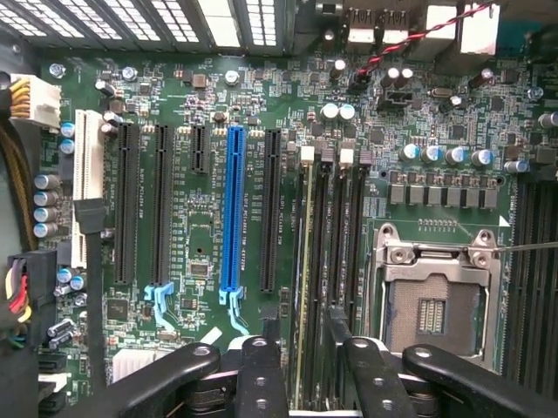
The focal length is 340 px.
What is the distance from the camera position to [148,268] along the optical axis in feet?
0.655

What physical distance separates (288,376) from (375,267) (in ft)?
0.266

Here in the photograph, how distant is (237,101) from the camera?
0.637ft

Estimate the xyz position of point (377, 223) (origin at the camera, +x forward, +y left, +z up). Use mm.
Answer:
(196, -57, -6)

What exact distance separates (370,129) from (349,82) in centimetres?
2.9

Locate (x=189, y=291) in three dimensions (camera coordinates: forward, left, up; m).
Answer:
(0.200, 0.052, -0.046)

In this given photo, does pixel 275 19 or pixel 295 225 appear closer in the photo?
pixel 275 19

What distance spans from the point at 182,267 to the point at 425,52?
0.179m

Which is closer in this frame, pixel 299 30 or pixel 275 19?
pixel 275 19

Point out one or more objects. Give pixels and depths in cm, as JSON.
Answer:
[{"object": "empty processor socket", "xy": [434, 300], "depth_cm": 19.5}, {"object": "ram", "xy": [303, 287], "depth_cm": 19.5}]

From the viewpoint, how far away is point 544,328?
0.196 meters

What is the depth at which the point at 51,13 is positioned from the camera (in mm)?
158

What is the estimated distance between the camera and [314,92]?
0.636 ft

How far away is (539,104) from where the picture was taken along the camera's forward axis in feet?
0.632

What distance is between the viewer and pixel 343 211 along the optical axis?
0.636ft

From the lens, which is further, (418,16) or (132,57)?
(132,57)

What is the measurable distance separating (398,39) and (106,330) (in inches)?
9.06

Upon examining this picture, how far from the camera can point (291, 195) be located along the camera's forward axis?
0.644 ft
